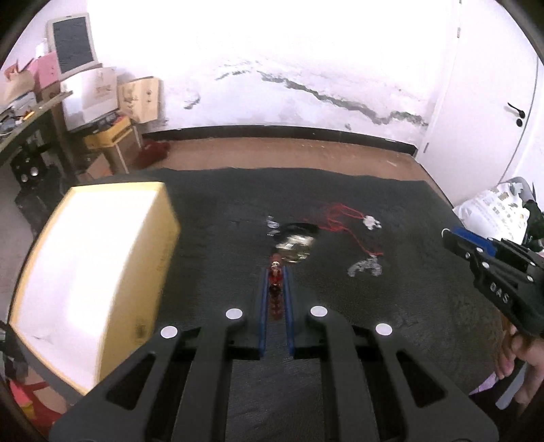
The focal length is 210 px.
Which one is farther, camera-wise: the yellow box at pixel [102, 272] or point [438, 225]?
point [438, 225]
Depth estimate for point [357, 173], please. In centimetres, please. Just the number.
131.9
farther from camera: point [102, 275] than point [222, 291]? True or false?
False
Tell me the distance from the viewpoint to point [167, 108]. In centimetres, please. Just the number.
131.2
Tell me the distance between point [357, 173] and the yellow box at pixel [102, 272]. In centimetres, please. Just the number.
143.2
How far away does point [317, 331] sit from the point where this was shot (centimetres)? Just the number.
6.8
